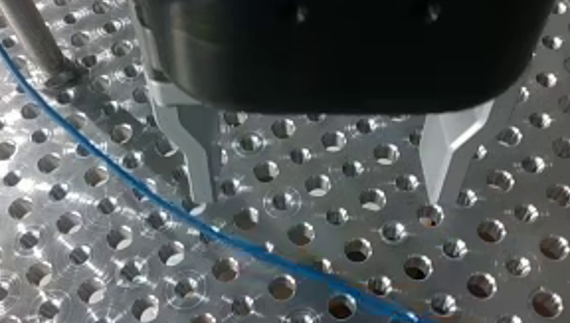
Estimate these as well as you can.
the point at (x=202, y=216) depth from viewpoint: 21.3 centimeters
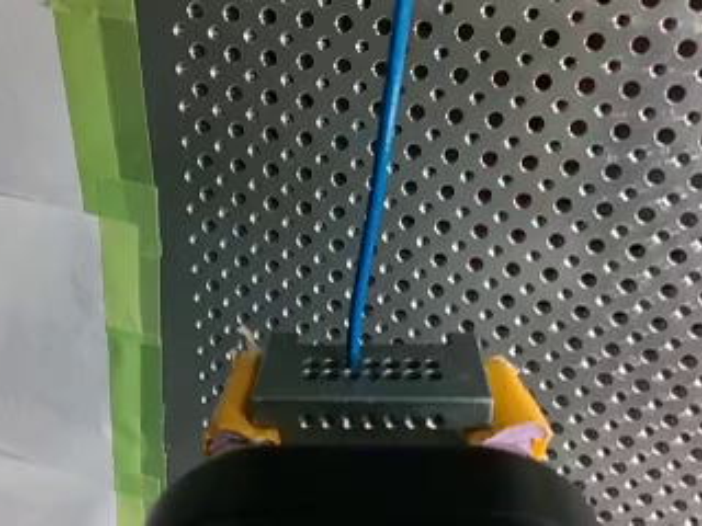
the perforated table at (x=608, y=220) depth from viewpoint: 33.9 centimeters
